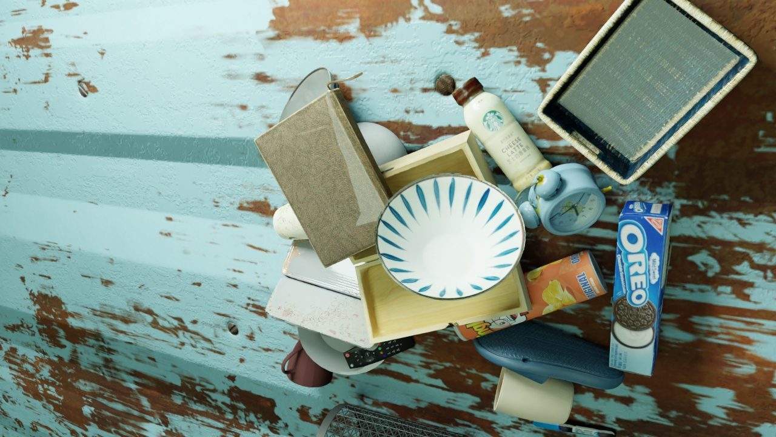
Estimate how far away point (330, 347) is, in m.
0.98
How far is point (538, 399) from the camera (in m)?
0.81
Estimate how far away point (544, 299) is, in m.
0.75
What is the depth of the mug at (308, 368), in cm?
102.8
